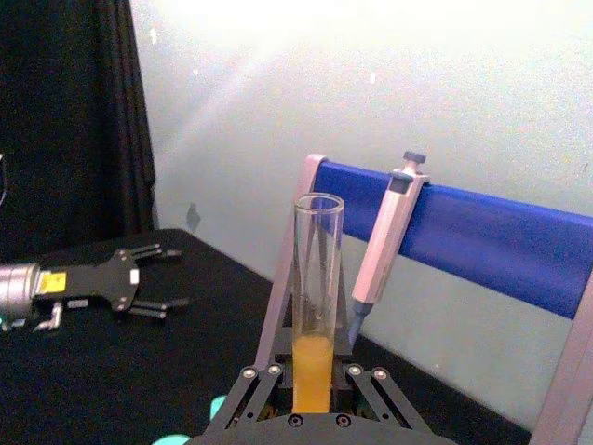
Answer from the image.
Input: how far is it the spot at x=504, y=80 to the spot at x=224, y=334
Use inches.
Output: 18.1 in
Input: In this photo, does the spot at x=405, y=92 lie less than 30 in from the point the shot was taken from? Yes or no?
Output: yes
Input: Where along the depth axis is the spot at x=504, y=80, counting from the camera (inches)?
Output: 13.8 in
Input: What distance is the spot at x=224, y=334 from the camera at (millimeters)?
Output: 526 mm
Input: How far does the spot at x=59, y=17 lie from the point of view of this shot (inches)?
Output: 32.0 in
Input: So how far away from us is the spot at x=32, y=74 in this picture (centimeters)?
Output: 80.2 cm
